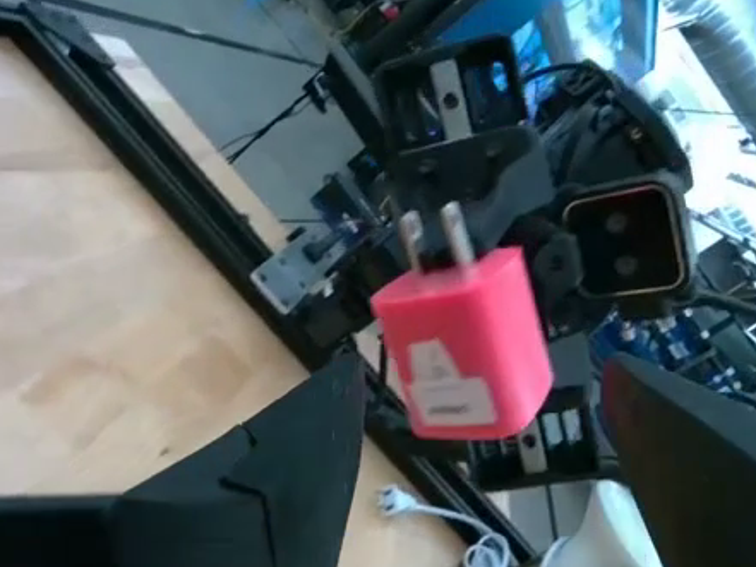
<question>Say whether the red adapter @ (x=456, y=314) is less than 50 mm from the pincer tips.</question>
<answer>Yes.</answer>
